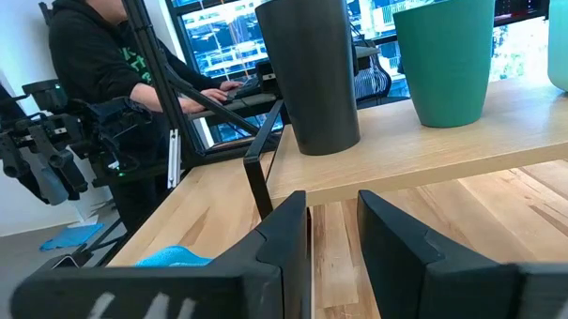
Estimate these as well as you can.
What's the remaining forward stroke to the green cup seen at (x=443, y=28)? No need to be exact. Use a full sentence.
Only counting the approach direction, the green cup is forward of the fingertip plane by 150 mm.
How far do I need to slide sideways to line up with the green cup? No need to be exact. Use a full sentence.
Lining my fingers up with the green cup takes a sideways move of 92 mm right.
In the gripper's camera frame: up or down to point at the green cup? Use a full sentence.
From the wrist cam's viewpoint, getting the tool on the green cup means going up.
